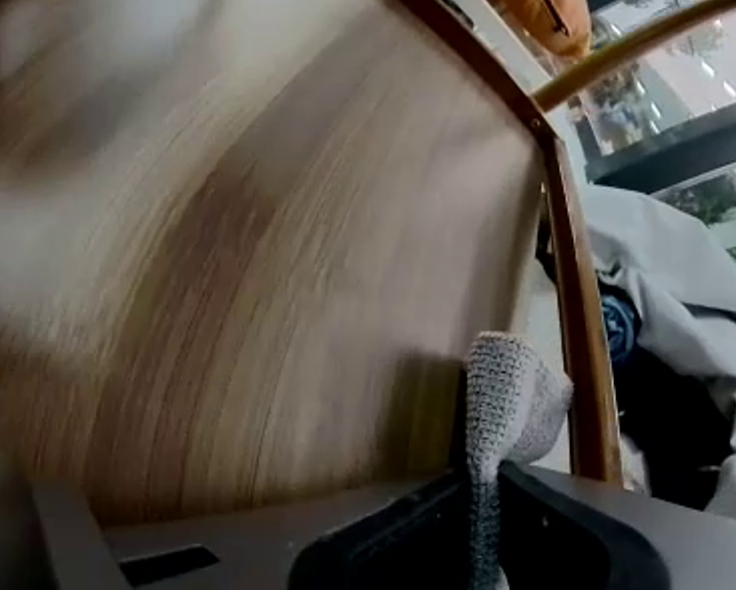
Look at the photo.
Question: depth of the grey knitted cloth at (x=506, y=400)
Answer: about 0.091 m

Question: Which has more distance from the camera: pixel (x=476, y=318) or pixel (x=676, y=330)?
Answer: pixel (x=676, y=330)

Question: Need depth of pixel (x=414, y=185) from the camera.
Answer: about 0.118 m

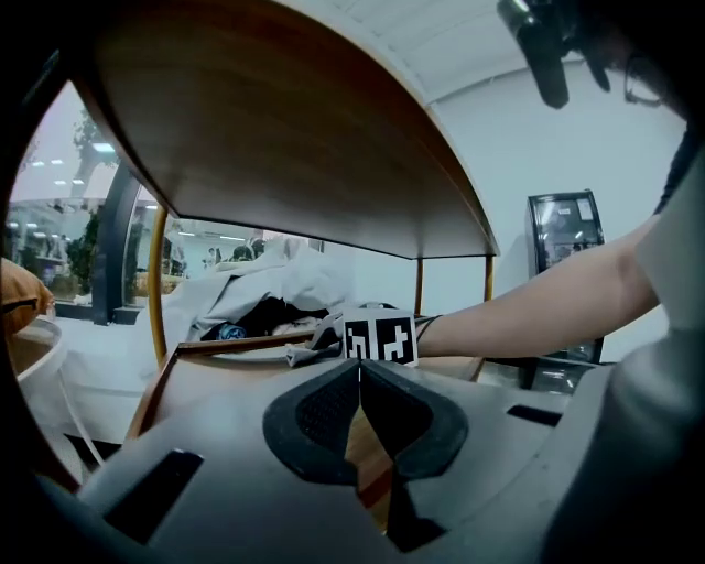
Question: depth of the cloth at (x=312, y=347)
Answer: about 0.279 m

Question: Which has more distance from the camera: pixel (x=408, y=329) or pixel (x=425, y=151)?
Answer: pixel (x=408, y=329)

Question: Need depth of pixel (x=210, y=325) from the camera.
Answer: about 0.329 m

